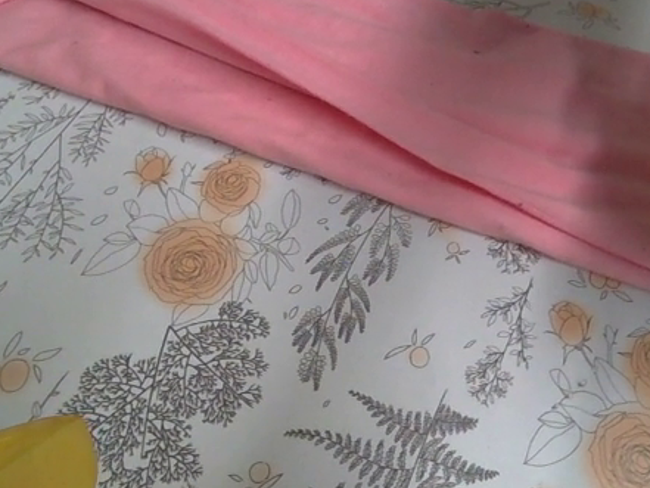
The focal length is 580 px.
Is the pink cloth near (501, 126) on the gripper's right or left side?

right

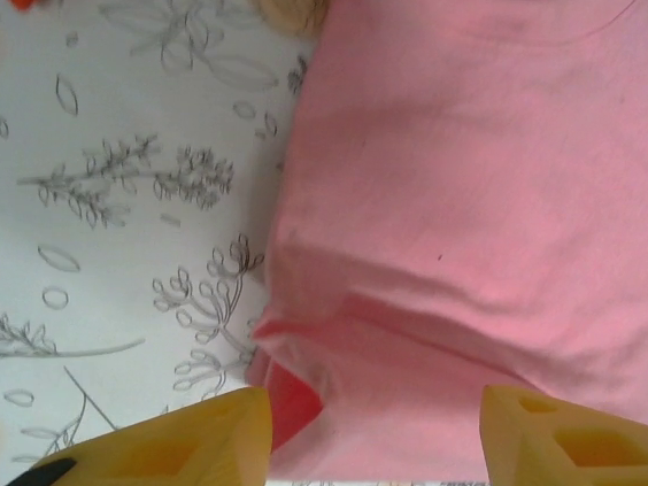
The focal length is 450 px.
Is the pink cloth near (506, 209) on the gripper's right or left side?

right

